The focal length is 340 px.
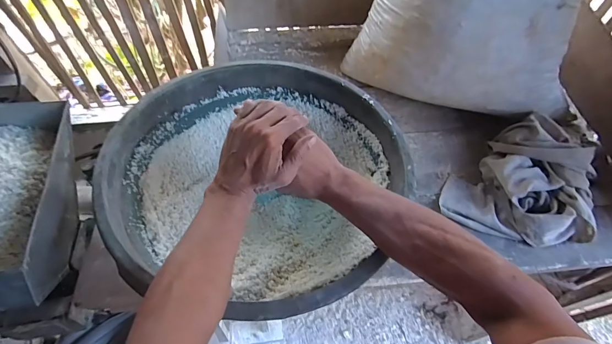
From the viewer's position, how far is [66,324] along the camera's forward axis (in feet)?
1.75

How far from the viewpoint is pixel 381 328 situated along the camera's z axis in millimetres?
1312

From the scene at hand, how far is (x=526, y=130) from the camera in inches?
26.83

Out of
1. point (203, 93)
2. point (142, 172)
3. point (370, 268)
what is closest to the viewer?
point (370, 268)

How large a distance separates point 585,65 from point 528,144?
0.34 metres

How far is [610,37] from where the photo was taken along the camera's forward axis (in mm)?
762

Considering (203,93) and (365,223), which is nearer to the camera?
(365,223)

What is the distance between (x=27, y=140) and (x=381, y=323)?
4.135ft

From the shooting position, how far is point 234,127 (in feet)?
1.38

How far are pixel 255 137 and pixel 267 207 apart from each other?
0.22 meters

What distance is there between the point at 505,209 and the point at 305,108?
16.57 inches

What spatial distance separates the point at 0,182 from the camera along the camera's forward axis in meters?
0.39

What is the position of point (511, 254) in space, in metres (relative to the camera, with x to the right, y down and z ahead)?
(0.368, 0.147, 0.616)

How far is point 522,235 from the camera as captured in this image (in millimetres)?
616

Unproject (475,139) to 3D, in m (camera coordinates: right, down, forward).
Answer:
(0.385, -0.074, 0.782)

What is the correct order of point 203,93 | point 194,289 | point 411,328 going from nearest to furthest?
point 194,289, point 203,93, point 411,328

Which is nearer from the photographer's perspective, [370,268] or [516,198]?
[370,268]

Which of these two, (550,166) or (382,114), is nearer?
(382,114)

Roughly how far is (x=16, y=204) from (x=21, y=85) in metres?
0.83

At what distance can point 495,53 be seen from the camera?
646 mm

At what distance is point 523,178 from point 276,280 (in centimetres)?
50.0

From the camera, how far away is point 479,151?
761 millimetres

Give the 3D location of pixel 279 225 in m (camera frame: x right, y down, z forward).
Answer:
(-0.043, 0.088, 0.562)
